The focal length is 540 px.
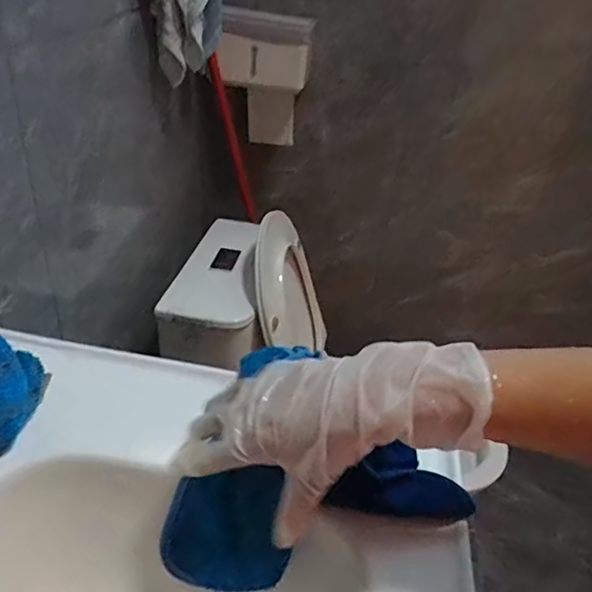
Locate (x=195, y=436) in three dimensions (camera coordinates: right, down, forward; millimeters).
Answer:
(-78, 109, 422)

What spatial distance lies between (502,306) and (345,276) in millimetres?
486

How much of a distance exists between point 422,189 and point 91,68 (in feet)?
3.169

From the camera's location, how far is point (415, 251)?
1541mm

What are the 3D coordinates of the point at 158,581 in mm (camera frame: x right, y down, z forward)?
(-115, 239, 454)

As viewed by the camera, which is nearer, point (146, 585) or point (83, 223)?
point (146, 585)

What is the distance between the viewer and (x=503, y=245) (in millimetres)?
1546

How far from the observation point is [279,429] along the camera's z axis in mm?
334

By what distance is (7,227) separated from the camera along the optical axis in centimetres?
59.4

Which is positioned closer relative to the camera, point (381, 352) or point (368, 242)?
point (381, 352)

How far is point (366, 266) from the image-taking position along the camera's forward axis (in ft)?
5.512

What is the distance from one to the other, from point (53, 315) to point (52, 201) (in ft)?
0.485

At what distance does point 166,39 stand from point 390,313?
114.2 cm

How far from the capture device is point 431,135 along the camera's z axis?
4.659 feet

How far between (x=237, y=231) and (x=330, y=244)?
22.16 inches

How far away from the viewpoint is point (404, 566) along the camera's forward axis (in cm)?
39.2

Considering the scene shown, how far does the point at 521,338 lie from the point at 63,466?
155.3cm

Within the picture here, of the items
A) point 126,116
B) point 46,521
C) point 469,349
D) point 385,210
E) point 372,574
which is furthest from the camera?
point 385,210

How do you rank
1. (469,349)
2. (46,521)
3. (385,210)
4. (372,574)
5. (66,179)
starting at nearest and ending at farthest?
(469,349) < (372,574) < (46,521) < (66,179) < (385,210)

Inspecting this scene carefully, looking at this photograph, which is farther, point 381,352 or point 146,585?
point 146,585

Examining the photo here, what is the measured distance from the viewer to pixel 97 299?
821 mm

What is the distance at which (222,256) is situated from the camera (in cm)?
107.3

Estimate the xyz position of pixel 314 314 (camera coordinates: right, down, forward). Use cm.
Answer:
(4.5, 4.4, 129.6)
